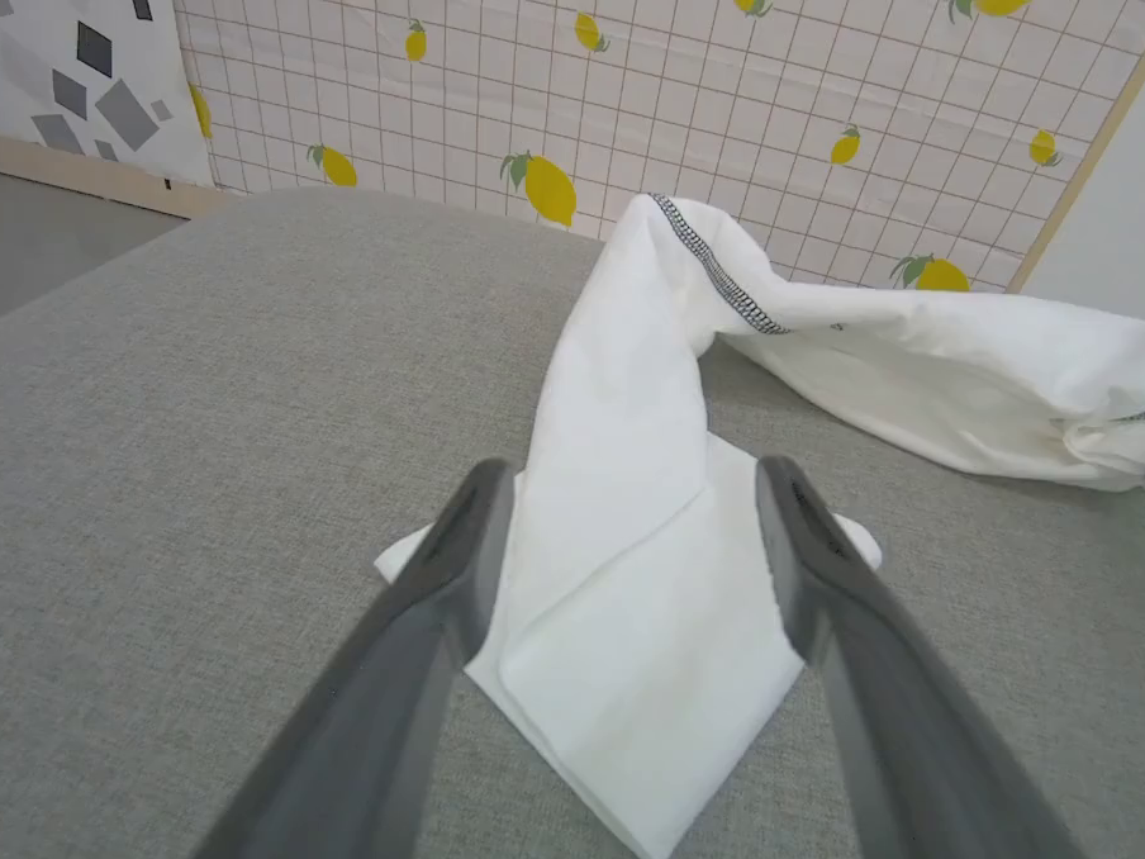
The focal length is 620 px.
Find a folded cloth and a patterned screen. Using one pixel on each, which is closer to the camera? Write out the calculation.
Folded cloth: pixel (636, 622), depth ≈ 20.5 cm
Patterned screen: pixel (587, 113), depth ≈ 85.1 cm
Compare the depths: 20.5 < 85.1
Closer to the camera: folded cloth
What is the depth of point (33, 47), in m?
0.935
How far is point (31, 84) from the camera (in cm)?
97.6
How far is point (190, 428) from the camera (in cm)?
24.6
